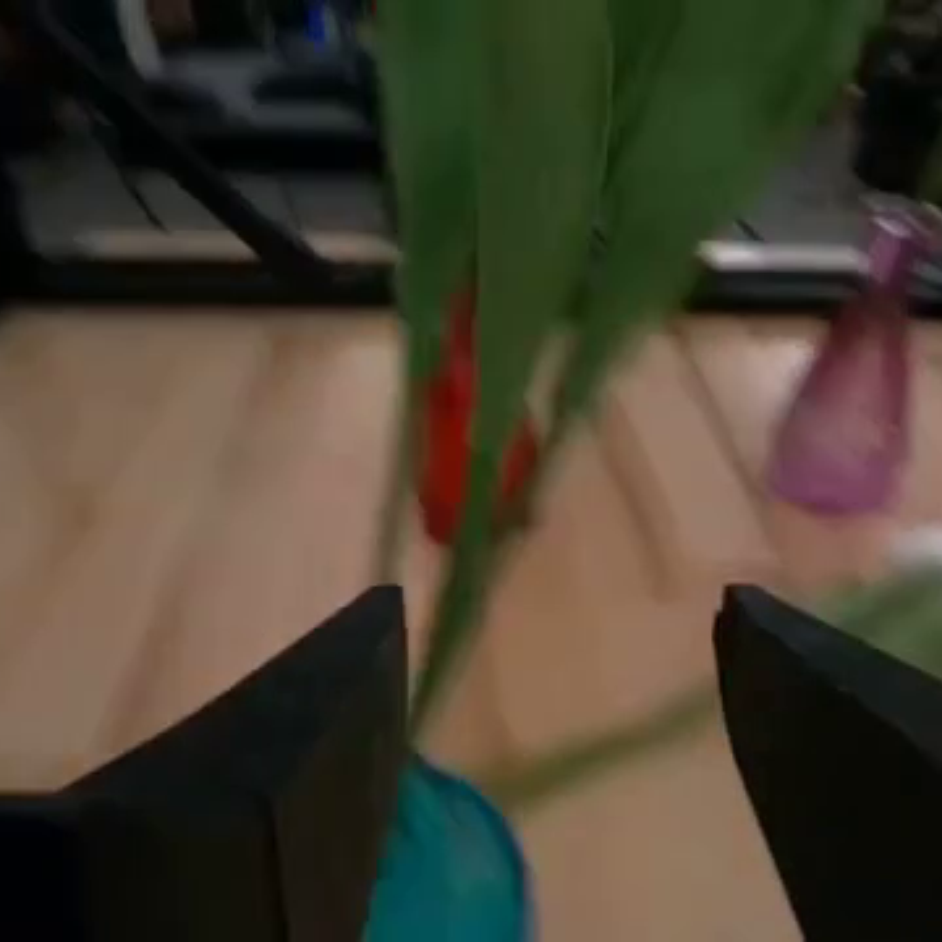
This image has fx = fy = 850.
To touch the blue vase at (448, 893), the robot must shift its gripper 19 mm left, 85 mm down and 35 mm forward.
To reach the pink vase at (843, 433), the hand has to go right.
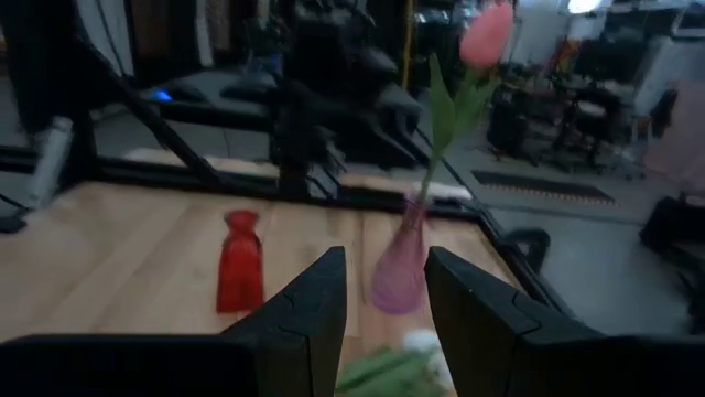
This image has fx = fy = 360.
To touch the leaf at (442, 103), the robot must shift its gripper 64 mm right, 26 mm up and 222 mm forward.
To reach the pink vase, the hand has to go right.
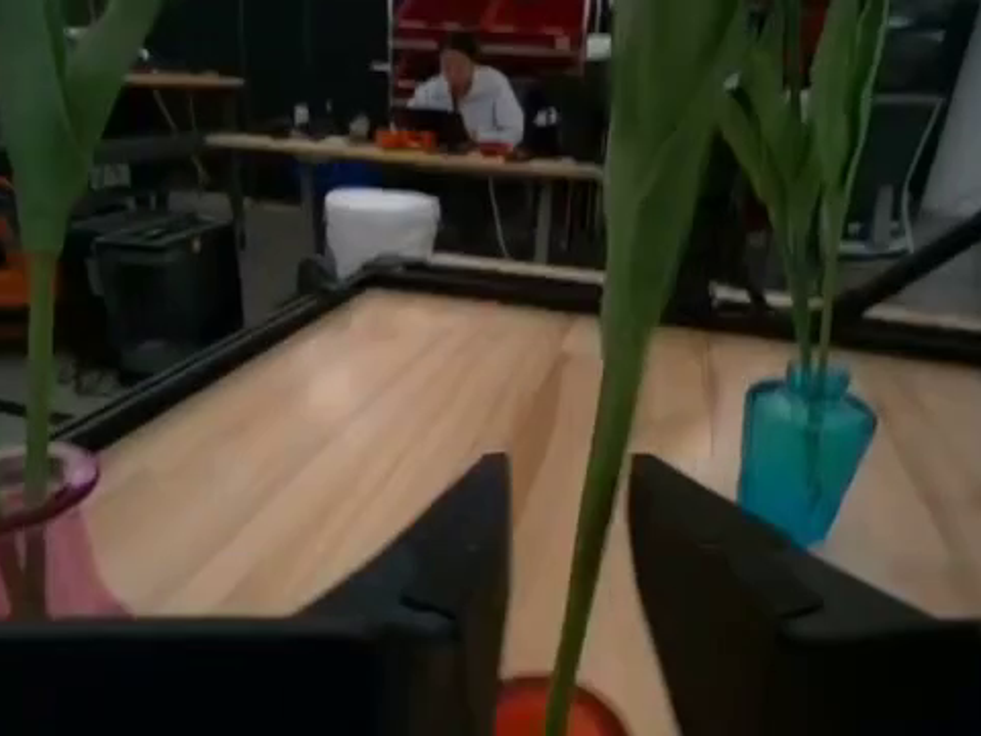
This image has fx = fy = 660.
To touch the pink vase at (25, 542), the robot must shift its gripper 123 mm left, 32 mm down and 31 mm forward.
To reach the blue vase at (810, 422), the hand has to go right.
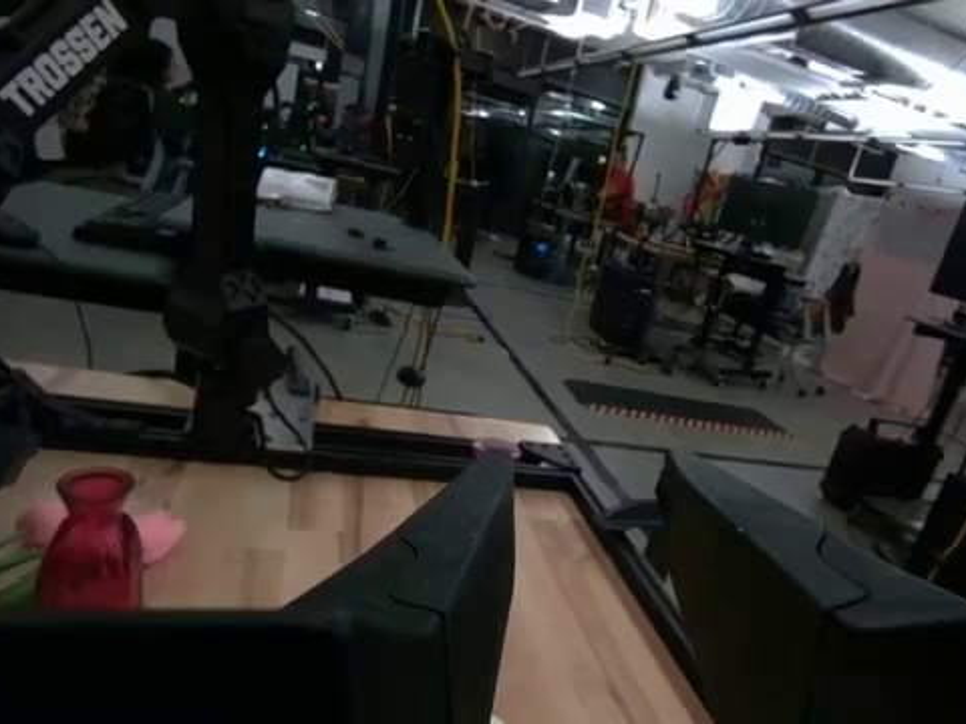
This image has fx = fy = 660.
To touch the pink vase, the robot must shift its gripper 238 mm left, 162 mm down and 177 mm forward.
